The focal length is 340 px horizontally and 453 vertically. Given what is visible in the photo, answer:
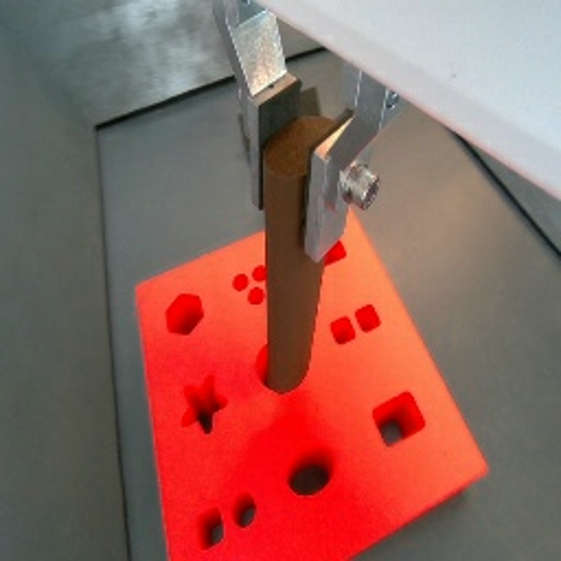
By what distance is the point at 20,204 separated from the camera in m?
0.360

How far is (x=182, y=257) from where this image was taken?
0.413 m

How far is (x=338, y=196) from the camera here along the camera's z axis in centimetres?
11.2

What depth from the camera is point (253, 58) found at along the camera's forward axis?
11.6 cm

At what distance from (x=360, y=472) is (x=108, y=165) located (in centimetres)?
45.8

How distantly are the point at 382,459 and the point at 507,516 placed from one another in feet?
0.388

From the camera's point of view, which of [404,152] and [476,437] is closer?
[476,437]

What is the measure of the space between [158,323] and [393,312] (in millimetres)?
213

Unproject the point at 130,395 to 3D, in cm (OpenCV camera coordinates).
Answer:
(-14.2, 8.4, 33.8)

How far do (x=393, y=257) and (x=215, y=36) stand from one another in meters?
0.397

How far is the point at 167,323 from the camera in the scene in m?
0.317

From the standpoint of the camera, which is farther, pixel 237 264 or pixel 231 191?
pixel 231 191

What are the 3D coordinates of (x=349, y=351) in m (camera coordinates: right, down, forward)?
(0.064, 0.044, 0.292)

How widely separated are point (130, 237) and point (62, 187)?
0.092 metres

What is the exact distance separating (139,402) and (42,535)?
4.31 inches

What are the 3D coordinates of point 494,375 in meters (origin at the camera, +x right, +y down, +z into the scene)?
(0.211, 0.067, 0.326)

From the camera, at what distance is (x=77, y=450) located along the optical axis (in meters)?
0.283

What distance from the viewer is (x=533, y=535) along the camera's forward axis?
0.878ft

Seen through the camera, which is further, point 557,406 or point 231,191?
point 231,191

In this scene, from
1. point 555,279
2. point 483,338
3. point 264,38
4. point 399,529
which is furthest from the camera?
point 555,279

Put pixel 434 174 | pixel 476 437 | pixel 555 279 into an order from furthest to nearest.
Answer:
pixel 434 174, pixel 555 279, pixel 476 437

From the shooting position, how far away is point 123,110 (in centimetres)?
53.8

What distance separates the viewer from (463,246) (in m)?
0.397
